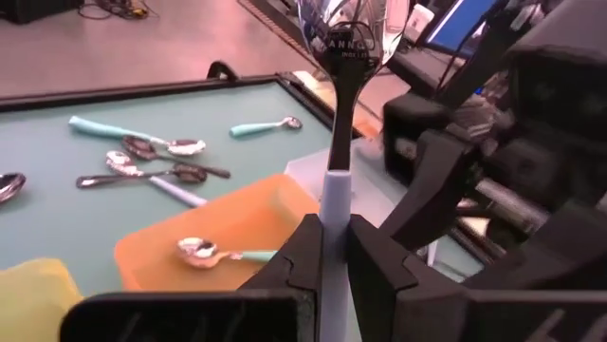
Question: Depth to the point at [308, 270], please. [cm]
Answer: 6.6 cm

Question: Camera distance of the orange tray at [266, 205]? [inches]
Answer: 19.4 in

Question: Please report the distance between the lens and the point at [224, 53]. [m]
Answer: 2.884 m

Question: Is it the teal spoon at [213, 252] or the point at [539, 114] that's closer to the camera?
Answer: the point at [539, 114]

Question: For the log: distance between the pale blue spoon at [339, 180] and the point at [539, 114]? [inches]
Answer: 4.2 in

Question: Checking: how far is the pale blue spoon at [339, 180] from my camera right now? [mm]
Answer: 98 mm

